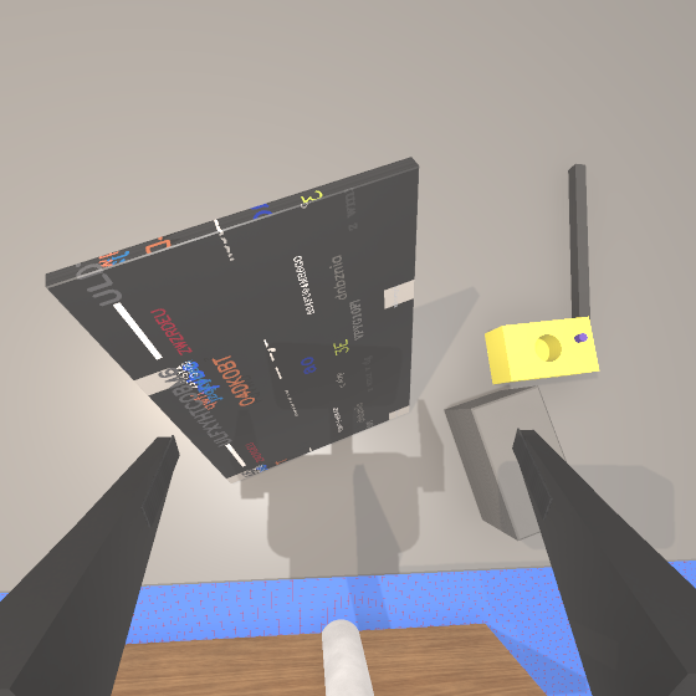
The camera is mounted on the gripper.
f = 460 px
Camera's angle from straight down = 10°
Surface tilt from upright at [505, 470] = 90°
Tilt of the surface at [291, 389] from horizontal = 62°
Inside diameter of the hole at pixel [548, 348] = 2.1 centimeters
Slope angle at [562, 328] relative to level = 0°
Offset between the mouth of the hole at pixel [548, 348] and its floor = 1.8 centimeters
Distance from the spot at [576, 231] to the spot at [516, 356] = 13.5 centimeters
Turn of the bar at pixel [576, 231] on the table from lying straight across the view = 87°
